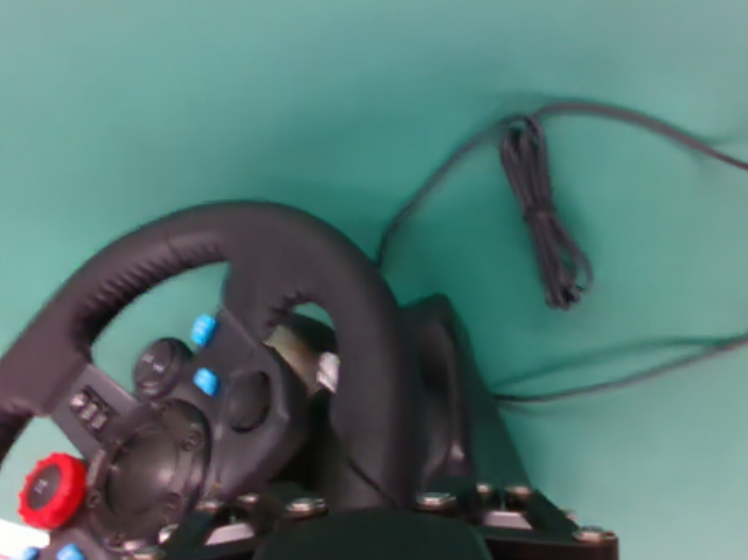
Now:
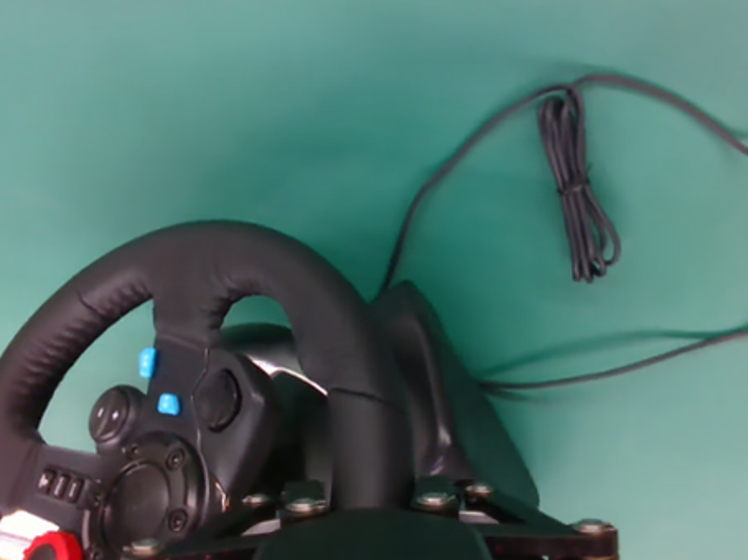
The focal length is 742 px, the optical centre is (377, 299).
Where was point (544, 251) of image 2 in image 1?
[518, 278]
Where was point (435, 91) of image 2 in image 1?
[401, 126]
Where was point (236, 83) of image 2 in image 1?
[216, 128]
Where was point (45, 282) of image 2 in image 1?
hidden
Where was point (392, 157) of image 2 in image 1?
[364, 191]
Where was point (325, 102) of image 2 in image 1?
[298, 142]
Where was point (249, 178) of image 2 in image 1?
hidden
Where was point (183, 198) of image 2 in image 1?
hidden
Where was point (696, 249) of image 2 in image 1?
[672, 271]
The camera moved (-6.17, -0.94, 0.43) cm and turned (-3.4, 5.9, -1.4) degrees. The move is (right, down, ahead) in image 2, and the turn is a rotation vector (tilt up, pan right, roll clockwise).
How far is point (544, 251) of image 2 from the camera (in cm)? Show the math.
Same point in image 1: (518, 278)
Lens distortion: small
Corrected for the turn = (518, 278) rotated by (3.4, -5.9, 1.4) degrees = (441, 237)
Shift in x = 441 - 544 = -103 px
Pixels from centre = 441 - 377 = 64 px
Depth = (focal length * move right - pixels from centre * move ahead) / shift = (742 * (-6.17) - 64 * 0.43) / (-103) = (-4578.14 - 27.52) / (-103) = -4605.66 / (-103) = 44.7 cm
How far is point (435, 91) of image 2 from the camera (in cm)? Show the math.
Same point in image 1: (401, 126)
Lens distortion: small
Corrected for the turn = (401, 126) rotated by (3.4, -5.9, 1.4) degrees = (329, 78)
Shift in x = 329 - 435 = -106 px
Pixels from centre = 329 - 377 = -48 px
Depth = (focal length * move right - pixels from centre * move ahead) / shift = (742 * (-6.17) - (-48) * 0.43) / (-106) = (-4578.14 - (-20.64)) / (-106) = -4557.5 / (-106) = 43.0 cm
